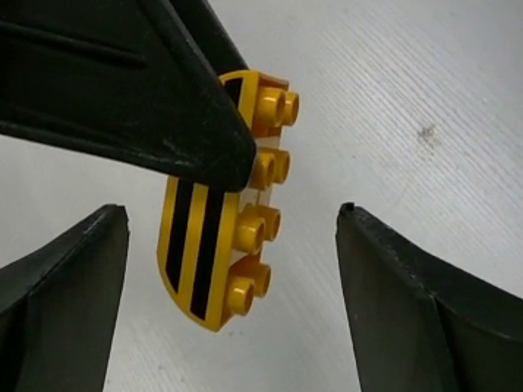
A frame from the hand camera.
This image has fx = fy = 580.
How far is the surface at <364, 148> beyond the surface at <44, 376> as seen from the camera? Answer: 29.5cm
Can you tell how far the yellow-orange brick at <212, 263> is from the camera? Answer: 14.1cm
Given the surface at <368, 17> and the surface at <192, 78>, return the one closer to the camera. Answer: the surface at <192, 78>
Find the distance between the surface at <205, 155> and the camera. Answer: 13.1cm
Estimate the distance between the camera and the surface at <36, 82>. Answer: 13.0cm
If I'm looking through this camera, how far away is the surface at <448, 279>? Answer: 9.5cm
